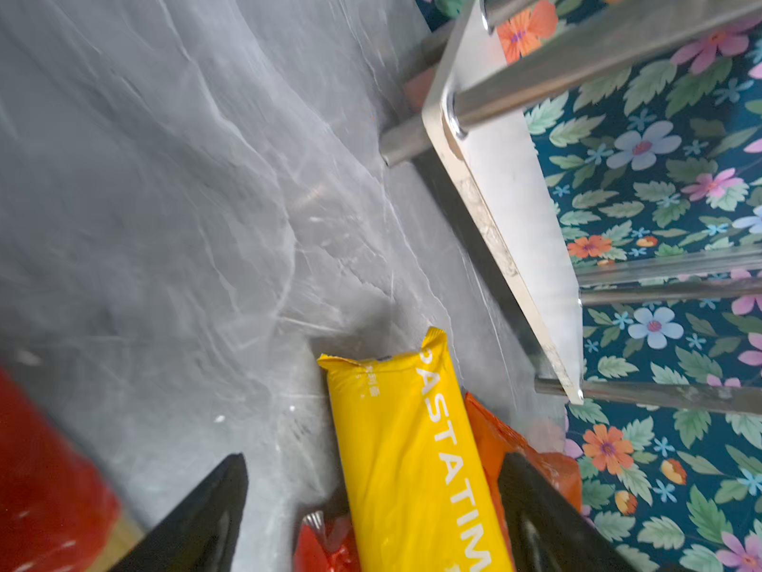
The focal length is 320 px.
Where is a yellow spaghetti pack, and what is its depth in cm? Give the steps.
Position in the image: (419, 497)
Endpoints: (345, 481), (476, 448)
Size in the image = √((476 - 345)² + (481 - 448)²) = 135 px
Actual size ≈ 7.6 cm
Depth = focal length × actual size / size in the image = 320 × 7.6 / 135 = 18.0 cm
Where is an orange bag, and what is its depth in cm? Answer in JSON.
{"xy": [498, 442], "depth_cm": 30.7}
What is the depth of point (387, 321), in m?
0.253
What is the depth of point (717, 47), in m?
0.368
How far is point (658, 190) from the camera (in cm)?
56.2
